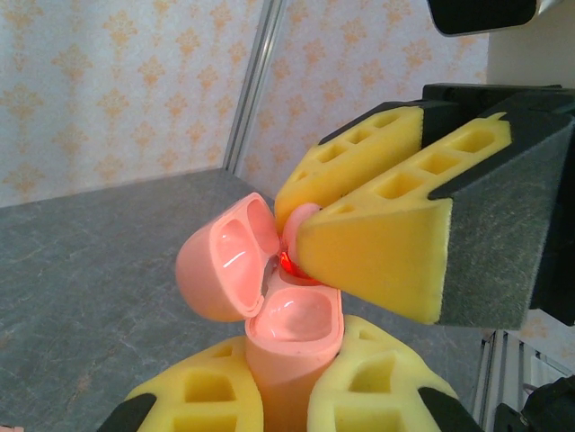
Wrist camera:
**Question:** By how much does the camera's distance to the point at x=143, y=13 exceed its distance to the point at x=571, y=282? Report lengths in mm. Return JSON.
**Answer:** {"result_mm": 481}

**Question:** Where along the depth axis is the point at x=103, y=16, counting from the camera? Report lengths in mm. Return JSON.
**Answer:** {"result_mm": 539}

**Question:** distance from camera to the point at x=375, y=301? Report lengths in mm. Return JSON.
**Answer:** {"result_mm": 93}

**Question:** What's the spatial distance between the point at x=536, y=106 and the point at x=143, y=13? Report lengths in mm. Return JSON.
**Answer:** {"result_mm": 655}

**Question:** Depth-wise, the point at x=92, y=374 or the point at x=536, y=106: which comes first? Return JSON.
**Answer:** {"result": "point at x=536, y=106"}

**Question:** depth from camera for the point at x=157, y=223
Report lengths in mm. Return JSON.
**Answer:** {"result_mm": 635}

